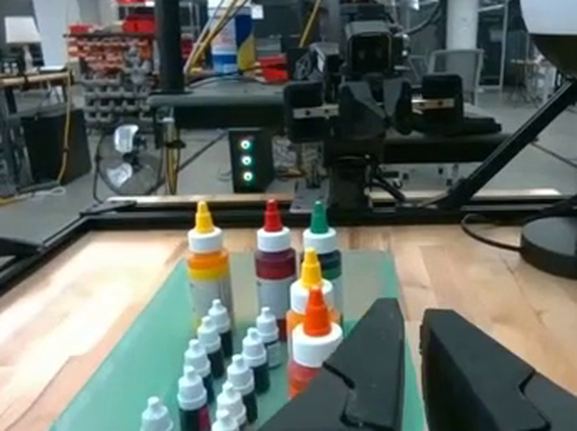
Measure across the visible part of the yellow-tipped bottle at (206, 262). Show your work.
Real size ≈ 9.2 cm
Endpoints: (201, 202), (211, 305)
Size in pixels = sqrt((211 - 201)^2 + (305 - 202)^2) = 103 px
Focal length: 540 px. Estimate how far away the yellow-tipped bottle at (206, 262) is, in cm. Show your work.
Depth = focal length * real size / size in pixels = 540 * 9.2 / 103 = 48.2 cm
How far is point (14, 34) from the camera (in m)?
3.83
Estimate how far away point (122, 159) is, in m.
3.74
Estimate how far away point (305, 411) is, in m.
0.06
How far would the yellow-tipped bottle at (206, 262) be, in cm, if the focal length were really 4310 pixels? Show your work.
Depth = focal length * real size / size in pixels = 4310 * 9.2 / 103 = 385.0 cm
